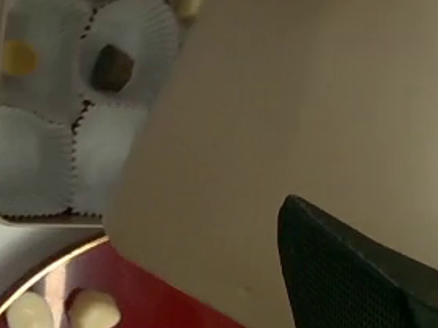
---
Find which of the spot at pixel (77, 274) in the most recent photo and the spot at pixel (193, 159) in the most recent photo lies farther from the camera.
spot at pixel (77, 274) in the most recent photo
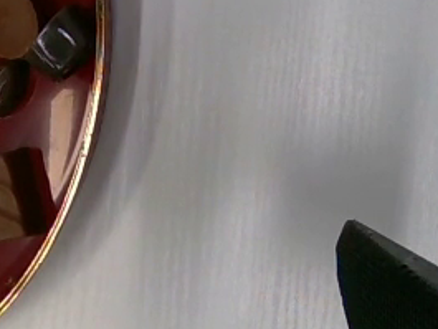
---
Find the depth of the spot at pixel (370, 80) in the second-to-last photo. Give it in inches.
7.7
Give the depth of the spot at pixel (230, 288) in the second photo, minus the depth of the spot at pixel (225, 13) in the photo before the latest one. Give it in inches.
1.7
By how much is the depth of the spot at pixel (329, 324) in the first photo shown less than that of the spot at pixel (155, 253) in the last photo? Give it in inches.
4.8
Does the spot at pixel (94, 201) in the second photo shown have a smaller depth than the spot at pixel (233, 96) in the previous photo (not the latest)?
No
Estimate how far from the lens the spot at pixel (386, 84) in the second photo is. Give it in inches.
8.6
